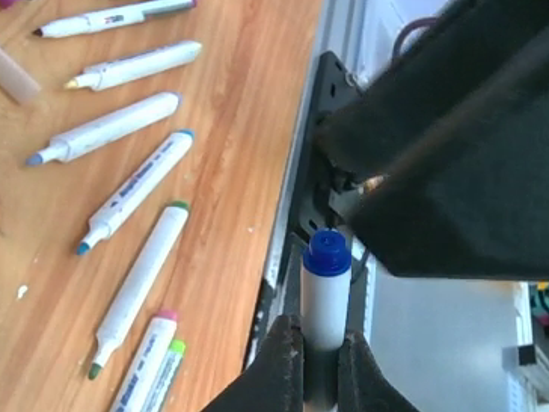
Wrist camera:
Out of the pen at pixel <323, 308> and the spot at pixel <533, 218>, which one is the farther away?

The pen at pixel <323, 308>.

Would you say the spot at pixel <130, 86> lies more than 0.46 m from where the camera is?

No.

